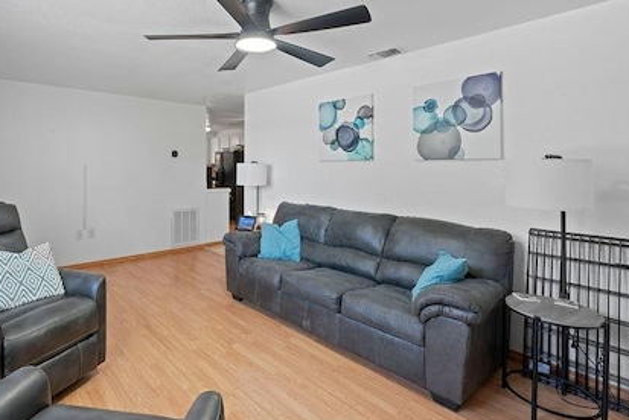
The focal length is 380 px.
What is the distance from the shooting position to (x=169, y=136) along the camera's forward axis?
18.0 ft

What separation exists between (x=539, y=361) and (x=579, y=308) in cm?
62

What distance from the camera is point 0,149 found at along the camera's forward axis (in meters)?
3.82

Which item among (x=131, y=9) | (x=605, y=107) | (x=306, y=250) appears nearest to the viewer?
(x=131, y=9)

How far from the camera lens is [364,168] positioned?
3.94 meters

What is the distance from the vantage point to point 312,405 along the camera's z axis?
2358 mm

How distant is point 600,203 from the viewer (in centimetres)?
276

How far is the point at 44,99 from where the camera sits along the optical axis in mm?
4103

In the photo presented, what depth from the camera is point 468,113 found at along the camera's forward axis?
10.5ft

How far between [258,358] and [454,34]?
9.22ft

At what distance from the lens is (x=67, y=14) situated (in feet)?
7.08

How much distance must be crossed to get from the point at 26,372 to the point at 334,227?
2.75 metres

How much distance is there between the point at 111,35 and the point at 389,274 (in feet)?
9.39

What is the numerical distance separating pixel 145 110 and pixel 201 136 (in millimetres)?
1036

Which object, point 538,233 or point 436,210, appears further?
point 436,210

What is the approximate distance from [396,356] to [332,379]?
1.40 feet

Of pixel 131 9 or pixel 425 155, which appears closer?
pixel 131 9

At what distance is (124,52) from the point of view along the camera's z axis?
297 cm

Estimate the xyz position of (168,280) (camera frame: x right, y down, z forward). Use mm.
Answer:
(-1733, 809, 4354)

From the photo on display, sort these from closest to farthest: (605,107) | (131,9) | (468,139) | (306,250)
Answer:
(131,9)
(605,107)
(468,139)
(306,250)

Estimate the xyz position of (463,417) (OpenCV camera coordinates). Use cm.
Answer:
(77, 111, 242)

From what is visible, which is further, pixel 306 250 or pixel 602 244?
pixel 306 250

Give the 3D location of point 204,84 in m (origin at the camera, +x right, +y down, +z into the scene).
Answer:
(-1.35, -1.53, 4.33)
